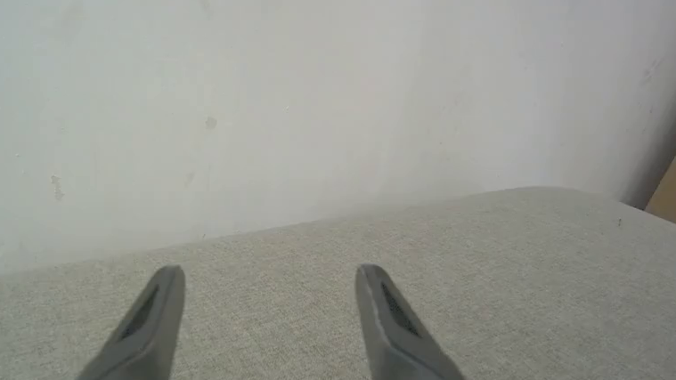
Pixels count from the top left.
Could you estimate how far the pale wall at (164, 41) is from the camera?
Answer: About 0.318 metres.
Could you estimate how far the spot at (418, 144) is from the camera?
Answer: About 0.529 metres.
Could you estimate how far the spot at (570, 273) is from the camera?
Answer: About 0.290 metres.
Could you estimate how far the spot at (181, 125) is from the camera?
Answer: About 0.351 metres.
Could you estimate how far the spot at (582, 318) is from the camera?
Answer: About 0.241 metres.
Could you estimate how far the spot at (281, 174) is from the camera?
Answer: About 0.433 metres.
